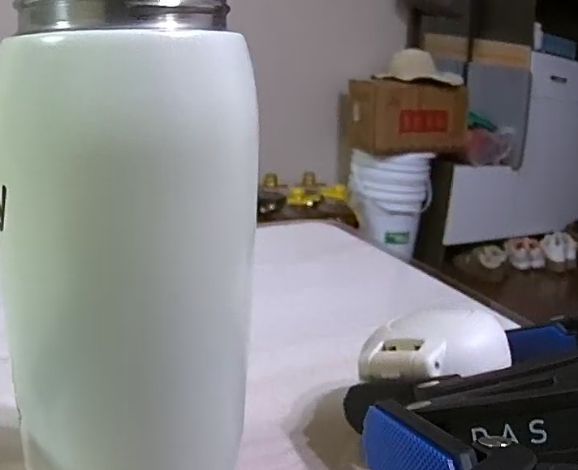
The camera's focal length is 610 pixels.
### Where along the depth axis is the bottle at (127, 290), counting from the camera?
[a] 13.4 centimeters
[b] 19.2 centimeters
[a] 13.4 centimeters

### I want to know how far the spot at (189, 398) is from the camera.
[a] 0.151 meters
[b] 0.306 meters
[a] 0.151 meters

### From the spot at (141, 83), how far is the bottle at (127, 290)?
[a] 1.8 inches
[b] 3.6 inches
[a] 1.8 inches

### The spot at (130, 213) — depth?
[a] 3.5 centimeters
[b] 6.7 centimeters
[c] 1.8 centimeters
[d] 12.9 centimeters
[d] 12.9 centimeters

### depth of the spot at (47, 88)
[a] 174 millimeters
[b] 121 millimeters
[b] 121 millimeters

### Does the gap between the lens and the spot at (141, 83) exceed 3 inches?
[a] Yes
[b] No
[a] Yes

